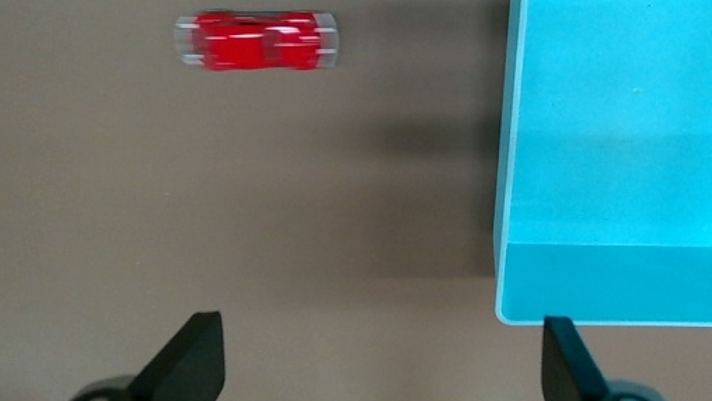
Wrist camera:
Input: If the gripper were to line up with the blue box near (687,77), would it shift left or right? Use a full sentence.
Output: With the gripper as reference, the blue box near (687,77) sits to the right.
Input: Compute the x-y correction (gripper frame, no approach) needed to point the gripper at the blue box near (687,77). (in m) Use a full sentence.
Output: It's 0.233 metres to the right and 0.072 metres up in the gripper's frame.
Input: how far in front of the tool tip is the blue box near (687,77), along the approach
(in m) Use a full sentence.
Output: The axial distance from the jaws to the blue box near (687,77) is 0.293 metres.
